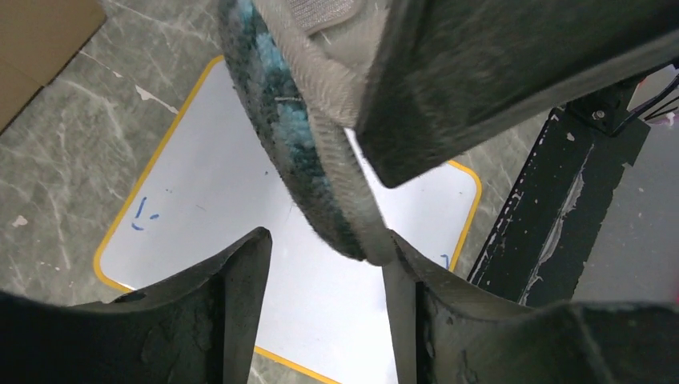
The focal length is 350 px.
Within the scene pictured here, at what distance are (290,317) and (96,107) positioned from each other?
1.012 ft

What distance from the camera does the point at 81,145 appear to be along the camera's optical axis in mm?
364

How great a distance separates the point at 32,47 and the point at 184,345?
405 mm

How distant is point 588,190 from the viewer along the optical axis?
42.4 cm

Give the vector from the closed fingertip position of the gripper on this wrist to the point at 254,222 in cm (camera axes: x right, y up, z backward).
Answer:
(-8.4, -1.2, -22.1)

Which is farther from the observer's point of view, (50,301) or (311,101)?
(50,301)

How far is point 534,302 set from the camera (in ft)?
1.28

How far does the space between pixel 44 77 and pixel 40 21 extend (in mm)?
62

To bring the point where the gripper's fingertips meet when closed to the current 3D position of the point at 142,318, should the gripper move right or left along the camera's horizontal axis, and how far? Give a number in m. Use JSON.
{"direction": "left", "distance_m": 0.025}

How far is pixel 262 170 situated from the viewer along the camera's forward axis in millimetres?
380

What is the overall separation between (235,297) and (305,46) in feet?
0.23

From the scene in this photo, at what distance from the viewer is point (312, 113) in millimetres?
63

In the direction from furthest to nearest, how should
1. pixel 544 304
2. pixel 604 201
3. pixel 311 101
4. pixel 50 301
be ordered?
pixel 604 201
pixel 544 304
pixel 50 301
pixel 311 101

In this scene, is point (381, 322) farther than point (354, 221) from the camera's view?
Yes

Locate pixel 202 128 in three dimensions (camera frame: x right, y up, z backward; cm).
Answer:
(-15.0, 7.3, -38.2)

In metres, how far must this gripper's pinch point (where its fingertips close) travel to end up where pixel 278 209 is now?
0.23

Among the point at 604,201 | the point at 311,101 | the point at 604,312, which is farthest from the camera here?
the point at 604,201

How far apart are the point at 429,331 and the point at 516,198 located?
39.4 cm

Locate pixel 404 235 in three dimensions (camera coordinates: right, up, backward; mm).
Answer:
(74, -46, -388)

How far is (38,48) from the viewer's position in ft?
1.09

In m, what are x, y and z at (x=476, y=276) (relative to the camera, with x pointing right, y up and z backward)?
(0.158, -0.094, -0.392)

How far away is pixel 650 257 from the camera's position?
421 millimetres

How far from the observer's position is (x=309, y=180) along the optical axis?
67 millimetres

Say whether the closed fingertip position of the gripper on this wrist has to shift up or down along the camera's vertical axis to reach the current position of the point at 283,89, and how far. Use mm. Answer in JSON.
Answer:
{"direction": "up", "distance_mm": 38}

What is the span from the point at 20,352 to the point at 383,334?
36.5cm

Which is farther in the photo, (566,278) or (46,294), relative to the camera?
(566,278)

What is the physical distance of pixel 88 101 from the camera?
37.2 cm
